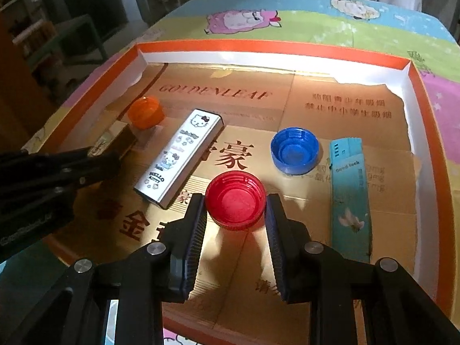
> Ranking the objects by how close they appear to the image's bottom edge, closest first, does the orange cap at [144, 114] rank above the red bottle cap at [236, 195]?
No.
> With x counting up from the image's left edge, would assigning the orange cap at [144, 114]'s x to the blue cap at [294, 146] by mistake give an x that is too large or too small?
Too small.
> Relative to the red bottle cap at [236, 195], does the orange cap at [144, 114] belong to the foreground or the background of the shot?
The background.
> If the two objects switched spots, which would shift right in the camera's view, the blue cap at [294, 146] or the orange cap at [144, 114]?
The orange cap.
